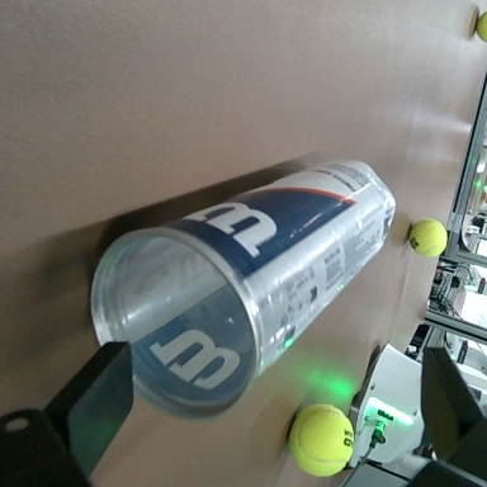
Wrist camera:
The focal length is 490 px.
(1) If a background remover erased everything farther away than the nearer of the tennis ball at (322, 436) and the can at (212, 291), would the tennis ball at (322, 436) survive?
Solution: no
(2) If the camera's near clipping plane were pushed steadily outward, which of the can at (212, 291) or the tennis ball at (322, 436) would get clipped first?
Solution: the can
(3) If the image is read out row by row starting from the top, is the can at (212, 291) reached after the tennis ball at (322, 436)?
Solution: no
(4) Stitching this image onto the right end of a panorama, would the tennis ball at (322, 436) sit nearer the stitch line than the far edge?
Solution: no
(5) If this image were shown on a transparent display and viewed from its back, is the can at (212, 291) to the right or left of the tennis ball at (322, 436)?
Solution: right
